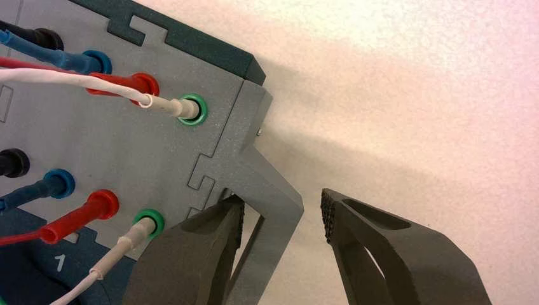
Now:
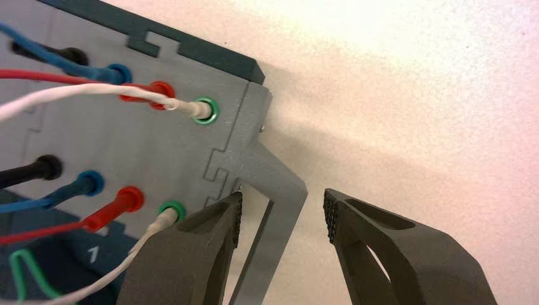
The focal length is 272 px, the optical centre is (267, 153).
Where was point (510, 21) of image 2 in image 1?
out of view
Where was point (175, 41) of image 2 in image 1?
moved
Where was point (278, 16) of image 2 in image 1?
out of view
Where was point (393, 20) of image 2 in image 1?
out of view
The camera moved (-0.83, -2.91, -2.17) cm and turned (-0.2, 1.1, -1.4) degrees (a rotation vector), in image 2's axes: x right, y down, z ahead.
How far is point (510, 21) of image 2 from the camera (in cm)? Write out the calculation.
Match in image 1: out of view, so can't triangulate
Depth ~ 20.2 cm
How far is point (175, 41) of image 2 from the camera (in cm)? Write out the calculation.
Match in image 1: it moved, so can't triangulate
Depth ~ 12.3 cm
